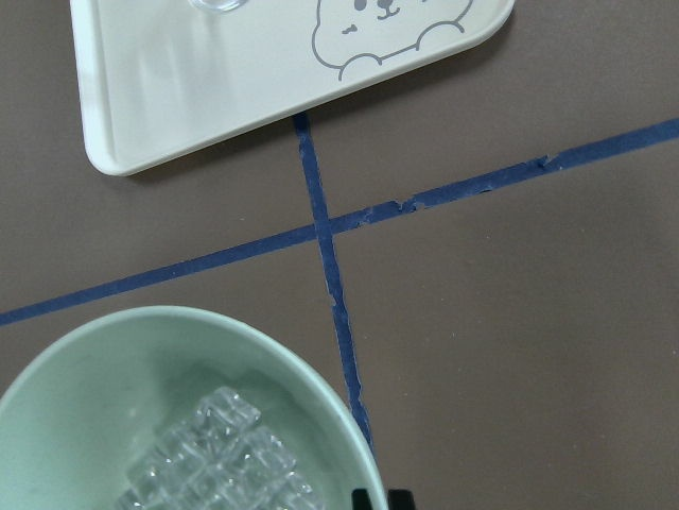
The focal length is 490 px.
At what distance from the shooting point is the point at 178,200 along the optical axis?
1.138 feet

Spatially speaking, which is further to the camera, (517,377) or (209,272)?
(209,272)

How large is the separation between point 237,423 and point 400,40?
0.234m

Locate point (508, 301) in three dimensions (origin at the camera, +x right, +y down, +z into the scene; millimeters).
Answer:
(91, 26, 265)

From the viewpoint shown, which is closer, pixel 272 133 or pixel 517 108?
pixel 517 108

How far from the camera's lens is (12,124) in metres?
0.416

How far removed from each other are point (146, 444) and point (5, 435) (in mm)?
50

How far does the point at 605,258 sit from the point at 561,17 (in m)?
0.134

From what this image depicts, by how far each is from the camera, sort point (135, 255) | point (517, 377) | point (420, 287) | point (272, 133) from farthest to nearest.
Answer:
point (135, 255) → point (272, 133) → point (420, 287) → point (517, 377)

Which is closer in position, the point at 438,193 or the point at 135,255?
the point at 438,193

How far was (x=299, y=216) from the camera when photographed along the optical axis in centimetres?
31.3

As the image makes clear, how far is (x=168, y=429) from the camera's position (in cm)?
19.7

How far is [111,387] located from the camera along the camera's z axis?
0.192 meters

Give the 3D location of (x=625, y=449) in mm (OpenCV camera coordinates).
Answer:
(139, 96, 240)

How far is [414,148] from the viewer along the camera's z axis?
0.290 meters

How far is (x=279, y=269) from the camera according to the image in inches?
12.38

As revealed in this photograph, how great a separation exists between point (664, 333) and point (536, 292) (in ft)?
0.201

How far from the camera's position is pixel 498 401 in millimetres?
262

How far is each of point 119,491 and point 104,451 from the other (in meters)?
0.017

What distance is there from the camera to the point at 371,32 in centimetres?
30.5

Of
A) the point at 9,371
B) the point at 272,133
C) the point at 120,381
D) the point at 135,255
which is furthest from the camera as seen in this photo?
the point at 9,371

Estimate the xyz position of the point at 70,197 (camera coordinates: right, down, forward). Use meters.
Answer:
(-0.212, -0.044, 0.384)

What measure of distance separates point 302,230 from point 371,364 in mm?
94
